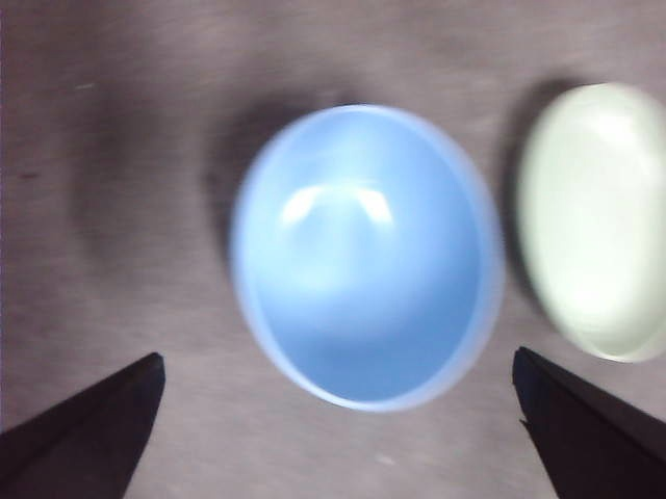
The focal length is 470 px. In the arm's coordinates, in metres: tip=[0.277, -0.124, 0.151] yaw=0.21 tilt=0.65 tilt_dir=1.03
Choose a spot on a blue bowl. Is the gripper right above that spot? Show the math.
Blue bowl: pixel (366, 248)
Where the gripper would land: (226, 332)
Error right in the picture ≈ 0.076 m
Error up in the picture ≈ 0.044 m
Picture right, in the arm's axes = (cos(yaw), sin(yaw)) = (cos(0.21), sin(0.21)) = (0.978, 0.208)
Picture up, in the arm's axes = (-sin(yaw), cos(yaw)) = (-0.208, 0.978)
Move = error right × picture right + error up × picture up = 0.076 × (0.978, 0.208) + 0.044 × (-0.208, 0.978) = (0.065, 0.059) m
Goal = tip + move = (0.277, -0.124) + (0.065, 0.059) = (0.342, -0.065) m
Length of the move = √(0.065² + 0.059²) = 0.088 m
Lined up (within 0.02 m)? 0.088 ≥ 0.02, so no
